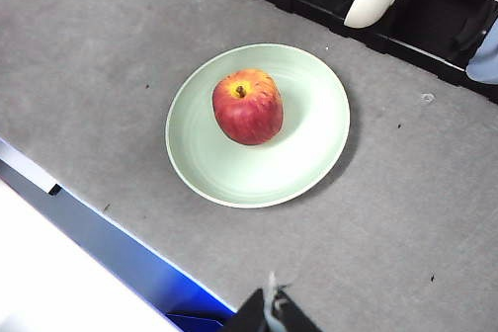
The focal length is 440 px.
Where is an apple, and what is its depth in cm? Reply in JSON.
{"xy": [248, 106], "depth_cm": 42.9}
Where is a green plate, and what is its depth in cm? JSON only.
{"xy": [312, 141], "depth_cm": 47.5}
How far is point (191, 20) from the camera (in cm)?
56.6
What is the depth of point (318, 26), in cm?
53.5
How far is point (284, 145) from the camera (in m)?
0.48
